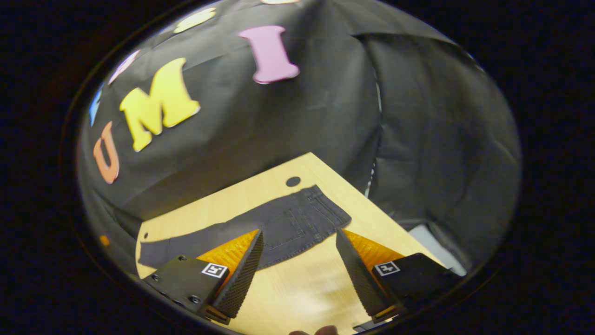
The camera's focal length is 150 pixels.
Does the gap between the lens and the spot at 260,183 exceed 40 centimeters? Write 1 for yes and 0 for no.
1

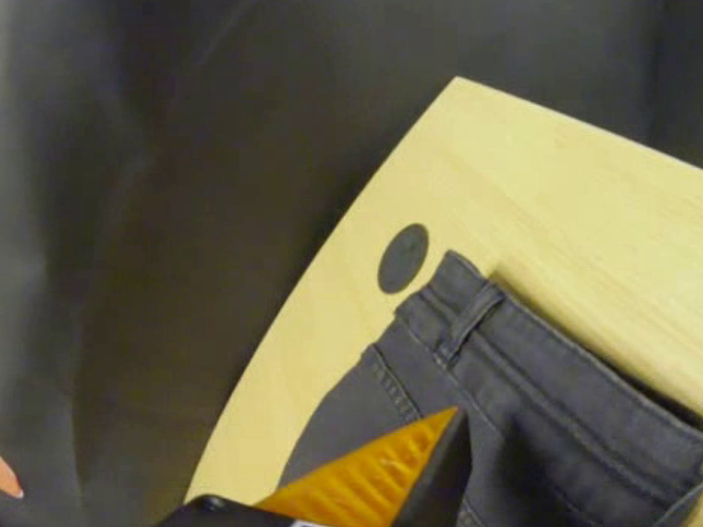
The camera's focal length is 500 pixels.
Does the gap between the lens and the spot at 196,396 exceed 100 centimeters? Write 1 for yes and 0 for no.
0

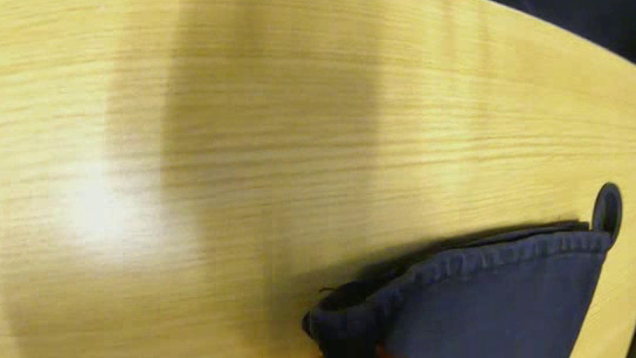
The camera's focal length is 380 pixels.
Does the gap between the lens and the spot at 101,314 exceed 23 centimeters? Write 1 for yes and 0 for no.
0

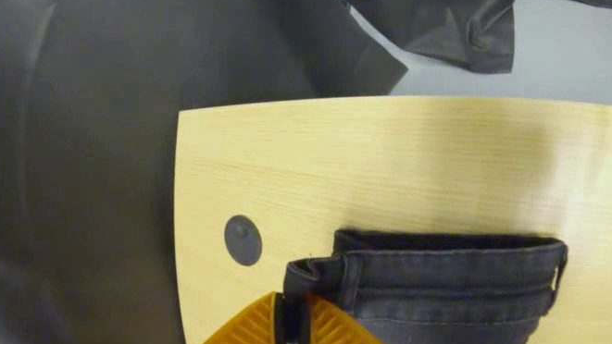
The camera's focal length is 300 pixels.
Does the gap between the lens and the spot at 301,230 exceed 19 centimeters? Write 1 for yes and 0 for no.
1

